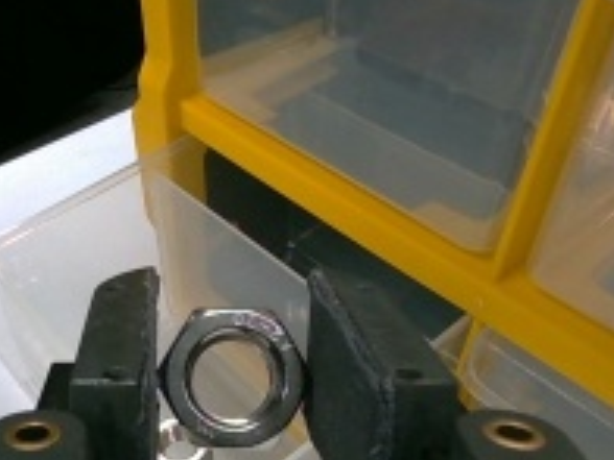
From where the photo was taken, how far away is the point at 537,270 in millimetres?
168

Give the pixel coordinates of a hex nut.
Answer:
(230, 377)

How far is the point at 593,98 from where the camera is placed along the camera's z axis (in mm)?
144

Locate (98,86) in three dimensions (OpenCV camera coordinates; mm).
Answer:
(-300, -209, 965)

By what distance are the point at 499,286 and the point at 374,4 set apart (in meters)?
0.07

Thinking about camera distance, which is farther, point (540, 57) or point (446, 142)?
point (446, 142)

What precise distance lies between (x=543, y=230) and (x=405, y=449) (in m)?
0.10

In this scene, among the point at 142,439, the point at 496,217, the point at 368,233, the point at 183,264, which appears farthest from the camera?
the point at 183,264

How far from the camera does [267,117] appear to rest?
0.697 feet

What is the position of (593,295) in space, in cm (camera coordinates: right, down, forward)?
(6.1, 1.5, 16.1)

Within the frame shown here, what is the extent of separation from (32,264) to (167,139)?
0.213 ft

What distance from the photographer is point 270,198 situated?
0.29 meters

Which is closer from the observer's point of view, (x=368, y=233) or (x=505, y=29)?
(x=505, y=29)

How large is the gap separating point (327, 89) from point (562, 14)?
0.212ft

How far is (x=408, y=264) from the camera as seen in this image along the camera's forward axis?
187 mm

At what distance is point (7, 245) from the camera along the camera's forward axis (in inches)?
7.95

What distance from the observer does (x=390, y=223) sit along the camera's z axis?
189mm

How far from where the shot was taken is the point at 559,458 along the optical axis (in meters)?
0.07
